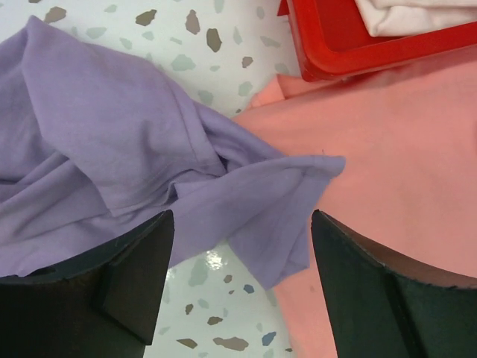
**Question:** Would the hand remain short of the flat salmon-pink t-shirt at [402, 171] following a 200 mm forward move along its axis? Write 1 for yes and 0 for no.
**Answer:** 0

**Question:** How far to the left or right of where the gripper is pointing is the flat salmon-pink t-shirt at [402, 171] in millimeters? Reply in plain English.
**Answer:** The TCP must translate sideways to align with the flat salmon-pink t-shirt at [402, 171], by 127 mm right.

